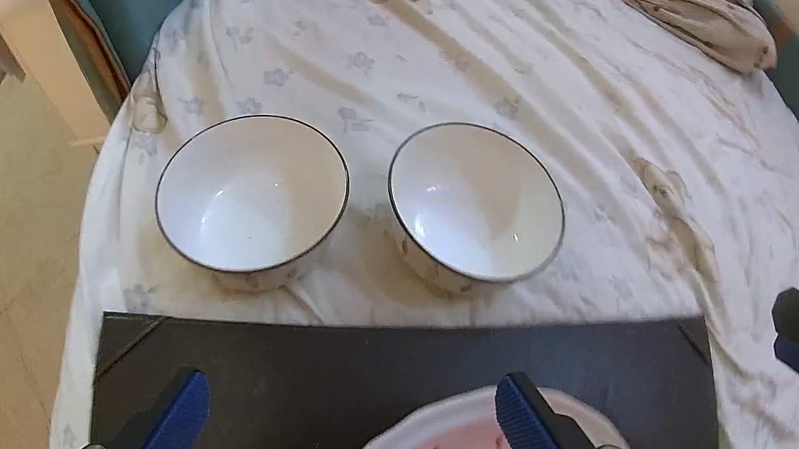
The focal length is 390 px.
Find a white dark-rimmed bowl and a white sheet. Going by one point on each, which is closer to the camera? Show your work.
White dark-rimmed bowl: at (252, 197), depth ≈ 26.3 cm
White sheet: at (371, 32), depth ≈ 34.4 cm
Depths: 26.3 < 34.4
Closer to the camera: white dark-rimmed bowl
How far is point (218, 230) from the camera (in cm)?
25.5
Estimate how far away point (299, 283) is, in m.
0.24
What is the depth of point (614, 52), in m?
0.37
